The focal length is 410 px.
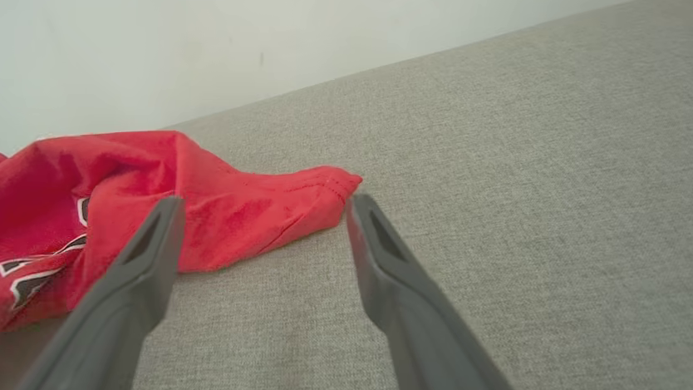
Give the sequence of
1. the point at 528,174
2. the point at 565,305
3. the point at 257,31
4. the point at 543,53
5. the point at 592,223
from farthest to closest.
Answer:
the point at 257,31
the point at 543,53
the point at 528,174
the point at 592,223
the point at 565,305

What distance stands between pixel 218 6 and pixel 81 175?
359mm

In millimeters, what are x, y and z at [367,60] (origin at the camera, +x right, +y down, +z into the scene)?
(27, -181, 561)

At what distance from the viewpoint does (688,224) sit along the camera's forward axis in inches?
7.28

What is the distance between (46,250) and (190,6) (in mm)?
393

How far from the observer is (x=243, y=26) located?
529mm

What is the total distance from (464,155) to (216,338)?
16.7cm

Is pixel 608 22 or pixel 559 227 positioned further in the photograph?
pixel 608 22

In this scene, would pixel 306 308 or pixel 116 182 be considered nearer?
pixel 306 308

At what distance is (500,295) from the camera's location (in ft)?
0.571

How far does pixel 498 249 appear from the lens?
0.191 meters

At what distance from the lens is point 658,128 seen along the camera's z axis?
0.769ft

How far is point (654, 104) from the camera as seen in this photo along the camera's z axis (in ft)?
0.824

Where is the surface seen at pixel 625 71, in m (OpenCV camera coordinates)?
(0.175, -0.078, 0.286)

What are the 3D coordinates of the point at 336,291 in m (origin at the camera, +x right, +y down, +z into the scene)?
(-0.005, 0.044, 0.189)

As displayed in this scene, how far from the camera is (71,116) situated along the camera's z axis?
1.891 ft

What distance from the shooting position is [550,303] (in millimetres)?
169

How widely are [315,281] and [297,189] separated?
0.192ft

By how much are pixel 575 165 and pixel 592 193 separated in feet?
0.073

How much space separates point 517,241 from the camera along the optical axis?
0.633ft

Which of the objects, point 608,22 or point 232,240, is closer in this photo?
point 232,240

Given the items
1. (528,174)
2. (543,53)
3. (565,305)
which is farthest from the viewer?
(543,53)

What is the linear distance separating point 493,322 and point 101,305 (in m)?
0.142
